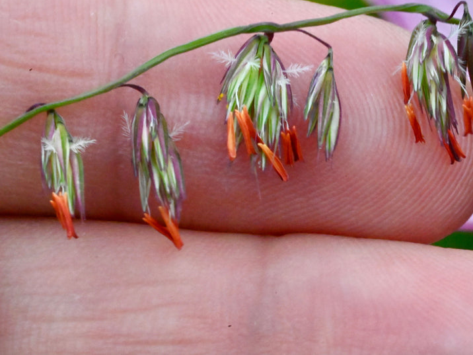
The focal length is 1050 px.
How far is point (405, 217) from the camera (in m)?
0.074
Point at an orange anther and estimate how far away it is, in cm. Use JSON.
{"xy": [231, 137], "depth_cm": 6.8}
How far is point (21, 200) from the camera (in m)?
0.073
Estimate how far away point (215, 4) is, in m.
0.075
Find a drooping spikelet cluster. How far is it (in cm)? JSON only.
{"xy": [274, 106], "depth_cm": 6.9}
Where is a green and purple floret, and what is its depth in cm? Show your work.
Position in the image: (157, 165)
Endpoints: (140, 87), (176, 246)
Size in the image = √((176 − 140)² + (246 − 87)²) = 163 px
Physical size ≈ 1.1 cm
Distance from the camera = focal length × physical size / size in the image = 1050 × 1.1 / 163 = 7.1 cm
